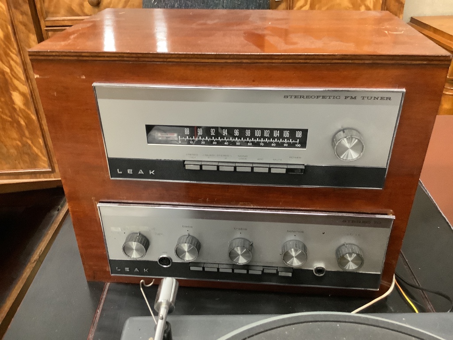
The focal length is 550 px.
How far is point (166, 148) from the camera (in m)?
0.581
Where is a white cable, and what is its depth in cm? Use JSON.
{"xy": [377, 298], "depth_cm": 64.3}
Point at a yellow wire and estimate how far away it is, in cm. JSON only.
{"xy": [407, 298], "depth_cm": 63.8}
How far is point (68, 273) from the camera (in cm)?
68.1
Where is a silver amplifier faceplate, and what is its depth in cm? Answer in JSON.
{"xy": [251, 230], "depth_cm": 61.8}
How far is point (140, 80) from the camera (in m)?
0.552
